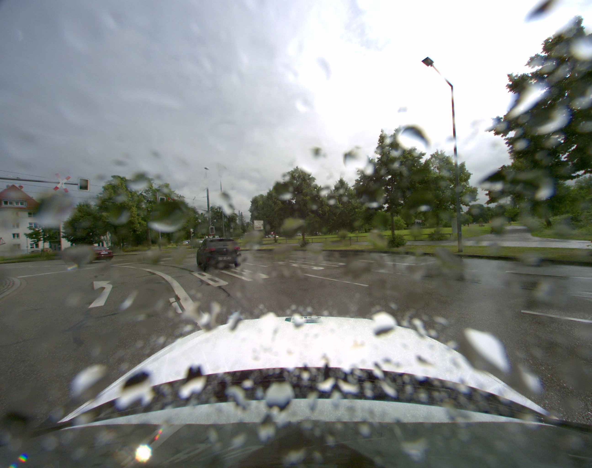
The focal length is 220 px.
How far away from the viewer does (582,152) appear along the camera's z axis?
9243 mm

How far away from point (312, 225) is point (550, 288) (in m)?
64.6

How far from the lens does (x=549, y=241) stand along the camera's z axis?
14.3 meters

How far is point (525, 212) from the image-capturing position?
3433 cm

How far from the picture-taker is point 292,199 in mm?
23614

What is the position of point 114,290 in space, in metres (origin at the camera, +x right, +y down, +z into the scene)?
(-5.92, 1.82, 7.07)

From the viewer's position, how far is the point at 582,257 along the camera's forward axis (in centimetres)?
870

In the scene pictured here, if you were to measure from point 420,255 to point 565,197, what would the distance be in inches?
1258

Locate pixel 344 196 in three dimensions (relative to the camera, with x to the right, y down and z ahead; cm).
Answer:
(577, -474, 2907)

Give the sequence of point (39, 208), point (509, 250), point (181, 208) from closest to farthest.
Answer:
point (509, 250) → point (181, 208) → point (39, 208)

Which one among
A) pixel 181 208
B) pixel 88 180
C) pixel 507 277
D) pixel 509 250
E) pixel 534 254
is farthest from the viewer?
pixel 181 208

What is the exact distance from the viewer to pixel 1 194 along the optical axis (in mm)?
56409

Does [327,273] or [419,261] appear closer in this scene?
[327,273]

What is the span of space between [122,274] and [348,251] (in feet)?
47.5

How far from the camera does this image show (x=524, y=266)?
797cm

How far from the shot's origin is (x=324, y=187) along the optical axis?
24916 mm

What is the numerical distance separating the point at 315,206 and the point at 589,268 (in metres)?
18.6

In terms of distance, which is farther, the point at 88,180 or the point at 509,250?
the point at 88,180

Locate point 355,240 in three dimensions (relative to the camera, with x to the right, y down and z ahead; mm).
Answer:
(6944, 1036, 27848)

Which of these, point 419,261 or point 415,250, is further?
point 415,250

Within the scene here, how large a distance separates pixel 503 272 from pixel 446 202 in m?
15.3

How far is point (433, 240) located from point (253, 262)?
58.1 feet

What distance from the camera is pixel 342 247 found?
21211mm
